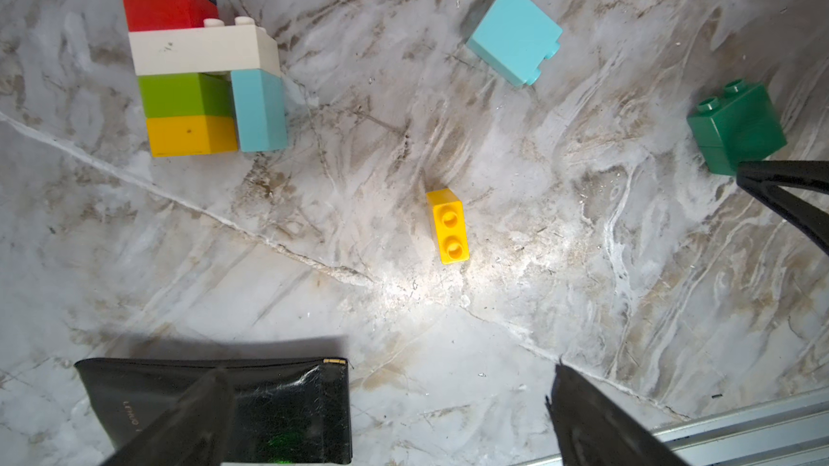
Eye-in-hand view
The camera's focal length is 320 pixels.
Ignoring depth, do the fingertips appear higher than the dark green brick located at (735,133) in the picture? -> no
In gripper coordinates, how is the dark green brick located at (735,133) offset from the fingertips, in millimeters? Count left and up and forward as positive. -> (-198, 38, 119)
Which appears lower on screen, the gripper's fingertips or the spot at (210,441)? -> the spot at (210,441)
